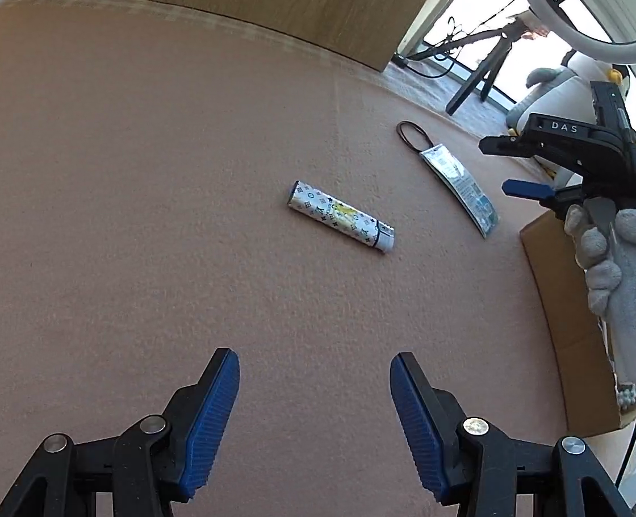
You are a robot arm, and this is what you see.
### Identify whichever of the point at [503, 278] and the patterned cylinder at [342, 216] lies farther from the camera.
The point at [503, 278].

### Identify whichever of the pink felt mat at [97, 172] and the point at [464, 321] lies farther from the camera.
The point at [464, 321].

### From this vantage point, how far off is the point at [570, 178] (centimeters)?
45.8 cm.

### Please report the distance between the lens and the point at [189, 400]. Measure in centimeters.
8.4 cm.

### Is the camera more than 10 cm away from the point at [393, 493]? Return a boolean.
True

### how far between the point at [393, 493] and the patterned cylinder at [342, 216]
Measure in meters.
0.185 m.

